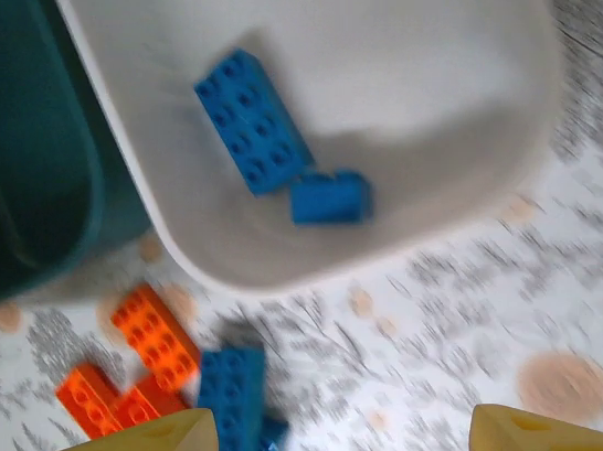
Question: Ignoring the half of the frame that the orange lego at <149, 325> is missing from, which half remains to look at, left or right?
Answer: Left

Question: Swinging the camera right or left would put the orange lego at <149, 325> farther from the centre of view. Which is it?
Answer: Right

Question: If I tell a helper to swap the blue lego at <242, 103> with the orange brick at <85, 394>, in which direction would they carry the blue lego at <242, 103> across the image, left or right?
Answer: Left

Question: If the photo were a map with north at the top, would the orange brick at <85, 394> be north of the blue lego at <242, 103>?
Answer: No

Question: To crop the orange brick at <85, 394> out of the photo while keeping the orange lego at <149, 325>, which edge should you trim from: bottom or top?
Answer: Bottom

